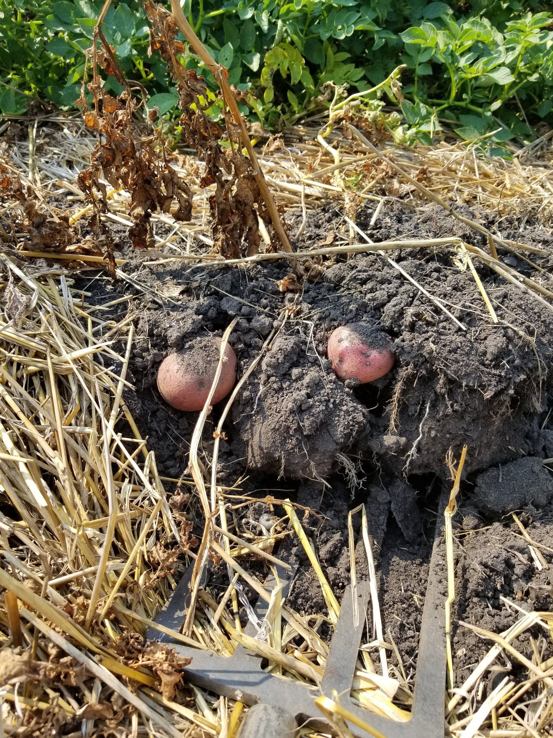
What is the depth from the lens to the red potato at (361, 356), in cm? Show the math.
Edges: (327, 353), (394, 353)
Physical size across the view: about 5.4 cm
Apparent size = 394 - 327 = 67 px
Focal length: about 560 px
Depth = focal length * physical size / apparent size = 560 * 5.4 / 67 = 45.1 cm
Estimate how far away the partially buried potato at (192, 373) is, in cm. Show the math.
Edges: (157, 374), (235, 374)
Physical size across the view: about 6.3 cm
Apparent size = 235 - 157 = 78 px
Depth = focal length * physical size / apparent size = 560 * 6.3 / 78 = 45.2 cm
